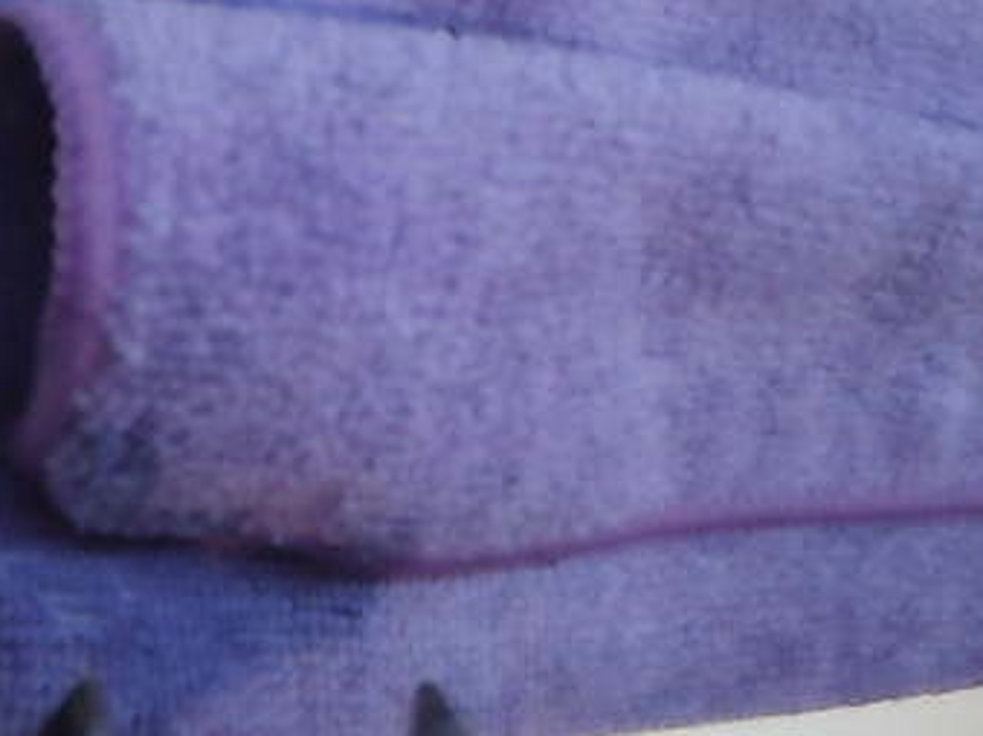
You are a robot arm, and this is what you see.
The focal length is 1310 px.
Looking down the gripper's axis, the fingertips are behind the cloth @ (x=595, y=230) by 2.4 in.
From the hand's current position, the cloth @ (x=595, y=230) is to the right.
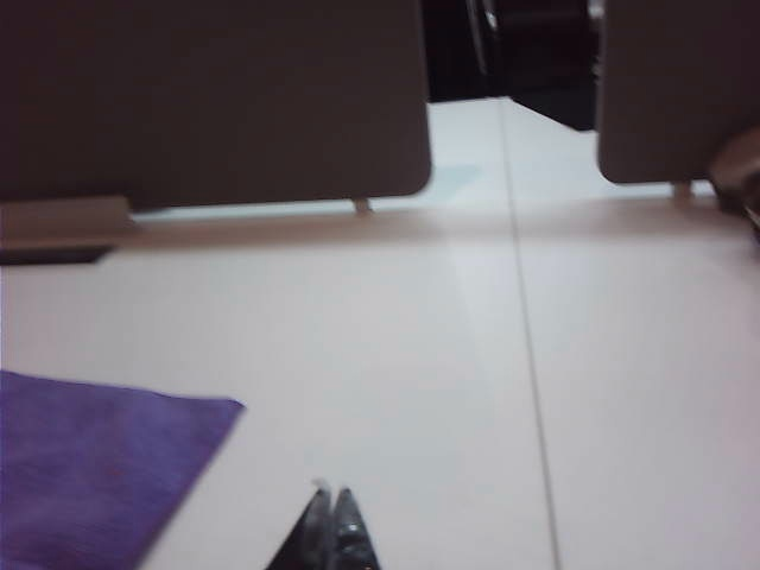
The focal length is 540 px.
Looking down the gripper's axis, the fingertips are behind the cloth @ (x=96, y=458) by 7.4 in.
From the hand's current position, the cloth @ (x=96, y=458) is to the left.
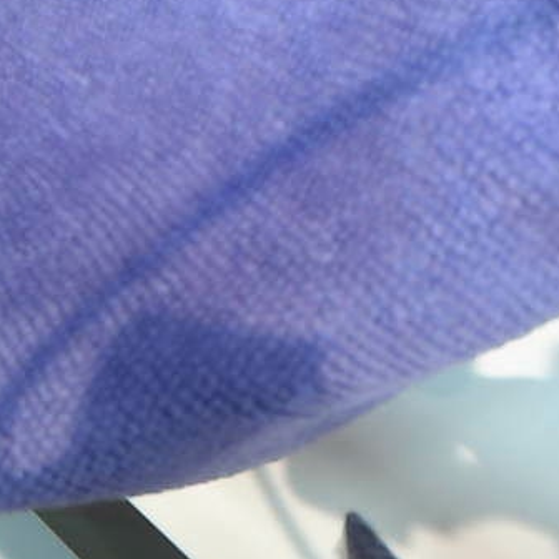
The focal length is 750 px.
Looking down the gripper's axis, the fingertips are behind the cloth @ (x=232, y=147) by 2.2 in.
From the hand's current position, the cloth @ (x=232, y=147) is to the right.
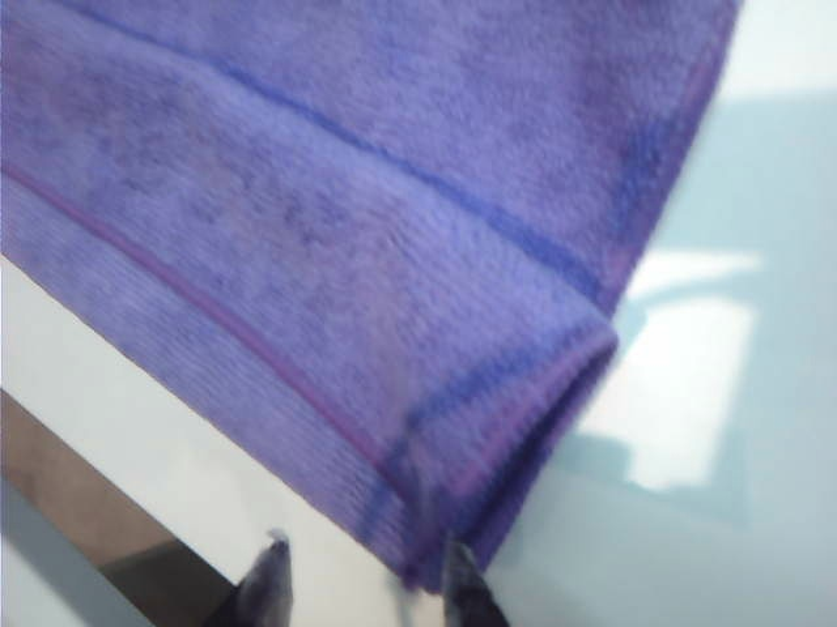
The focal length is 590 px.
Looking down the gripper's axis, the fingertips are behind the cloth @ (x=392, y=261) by 2.3 in.
